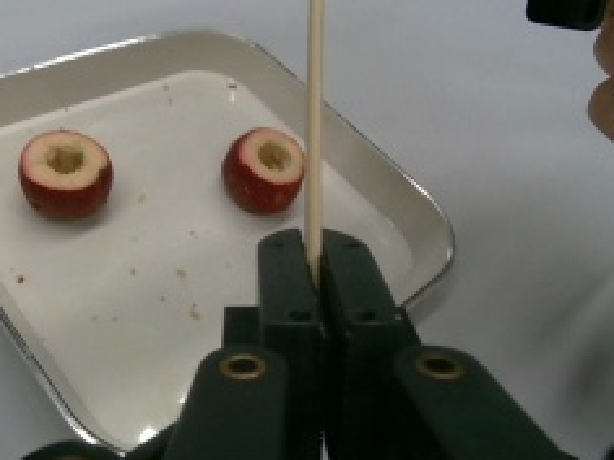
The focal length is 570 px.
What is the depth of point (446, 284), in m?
0.215
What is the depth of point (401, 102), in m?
0.284
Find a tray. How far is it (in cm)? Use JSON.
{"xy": [110, 289], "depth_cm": 17.5}
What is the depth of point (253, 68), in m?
0.251
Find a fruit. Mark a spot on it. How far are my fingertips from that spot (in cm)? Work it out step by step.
Where the fingertips would meet: at (298, 282), depth ≈ 11.4 cm
Fruit: at (63, 159), depth ≈ 18.6 cm
Ahead = object depth − fingertip depth = 18.6 − 11.4 = 7.2 cm
Right of the fingertips ≈ -7.1 cm
Down from the fingertips ≈ -3.6 cm
Distance = √(ahead² + right² + down²) = √(7.2² + (-7.1)² + (-3.6)²) = 10.7 cm
